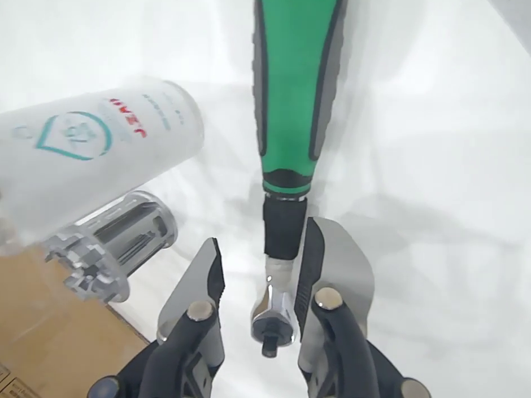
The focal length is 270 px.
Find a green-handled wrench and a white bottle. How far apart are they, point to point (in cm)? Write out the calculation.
Green-handled wrench: at (308, 48), depth ~ 7.9 cm
White bottle: at (1, 181), depth ~ 6.7 cm
Offset in the image plane ~ 9.1 cm
Depth offset = 7.9 - 6.7 = 1.2 cm
Total distance = sqrt(offset in the image plane**2 + depth offset**2) = sqrt(9.1**2 + 1.2**2) = 9.2 cm
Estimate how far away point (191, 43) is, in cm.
11.5
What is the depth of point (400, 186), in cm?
11.4
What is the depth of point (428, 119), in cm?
9.7
